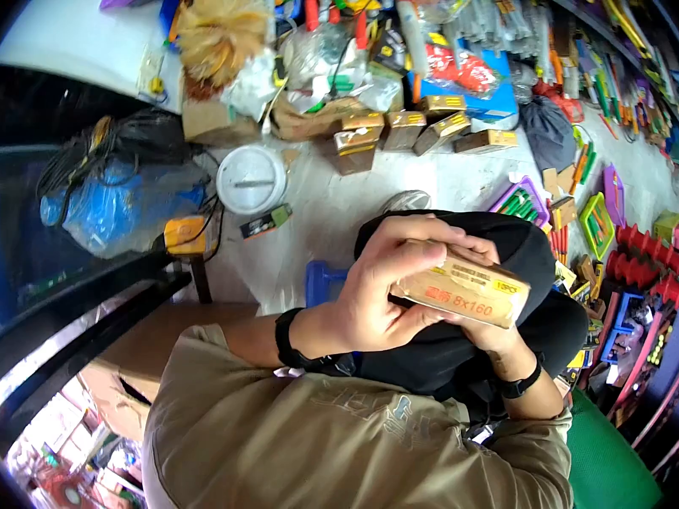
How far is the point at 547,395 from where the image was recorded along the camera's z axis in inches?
9.58

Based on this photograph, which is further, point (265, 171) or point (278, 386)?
point (265, 171)

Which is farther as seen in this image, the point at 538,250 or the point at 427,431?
the point at 538,250

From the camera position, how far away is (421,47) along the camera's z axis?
0.460 meters

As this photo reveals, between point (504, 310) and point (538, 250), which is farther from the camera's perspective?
point (538, 250)

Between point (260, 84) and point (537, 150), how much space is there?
0.934m

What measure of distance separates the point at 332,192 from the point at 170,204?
1.507 ft

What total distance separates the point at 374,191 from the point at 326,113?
0.963 feet

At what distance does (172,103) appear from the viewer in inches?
22.24

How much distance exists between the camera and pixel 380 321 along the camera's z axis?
18.5cm

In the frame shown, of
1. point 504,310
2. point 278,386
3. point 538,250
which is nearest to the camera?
point 504,310

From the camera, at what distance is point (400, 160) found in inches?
29.44

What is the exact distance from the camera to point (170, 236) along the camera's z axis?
2.303ft

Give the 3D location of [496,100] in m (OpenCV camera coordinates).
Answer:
(0.444, -0.439, 0.550)

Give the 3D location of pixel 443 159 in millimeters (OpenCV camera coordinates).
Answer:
(332, -304, 749)

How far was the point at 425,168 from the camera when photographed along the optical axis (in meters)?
0.758

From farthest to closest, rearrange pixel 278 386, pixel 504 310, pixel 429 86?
pixel 429 86, pixel 278 386, pixel 504 310

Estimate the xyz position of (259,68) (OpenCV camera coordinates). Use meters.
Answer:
(-0.181, -0.413, 0.455)

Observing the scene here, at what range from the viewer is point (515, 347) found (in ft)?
0.807

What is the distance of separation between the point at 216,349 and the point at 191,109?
1.639 feet

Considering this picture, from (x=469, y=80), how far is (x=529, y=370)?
69.4 cm

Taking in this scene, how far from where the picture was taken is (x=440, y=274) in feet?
0.479

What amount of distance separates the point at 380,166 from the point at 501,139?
1.211ft
